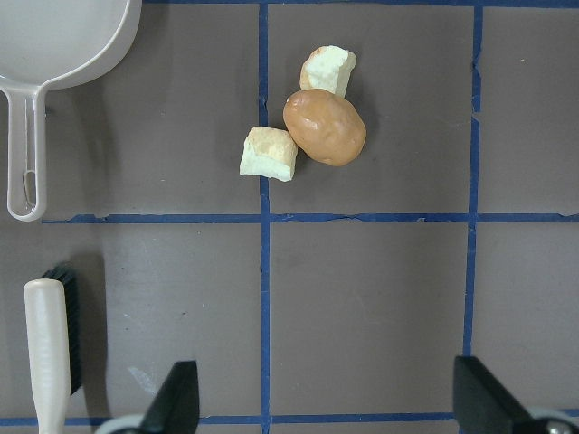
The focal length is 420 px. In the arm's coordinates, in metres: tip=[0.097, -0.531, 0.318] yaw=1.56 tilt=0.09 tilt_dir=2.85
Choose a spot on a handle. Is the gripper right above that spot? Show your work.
Handle: at (47, 329)
Going straight down, the gripper lands at: (296, 262)
Error right in the picture ≈ -0.255 m
Error up in the picture ≈ -0.055 m
Picture right, in the arm's axes = (cos(yaw), sin(yaw)) = (cos(1.56), sin(1.56)) = (0.011, 1.000)
Picture up, in the arm's axes = (-sin(yaw), cos(yaw)) = (-1.000, 0.011)
Move = error right * picture right + error up * picture up = -0.255 * (0.011, 1.000) + (-0.055) * (-1.000, 0.011) = (0.052, -0.256) m
Target = tip + move = (0.097, -0.531) + (0.052, -0.256) = (0.149, -0.787) m
Length of the move = sqrt(0.052^2 + (-0.256)^2) = 0.261 m
Lined up (within 0.02 m)? 0.261 >= 0.02, so no
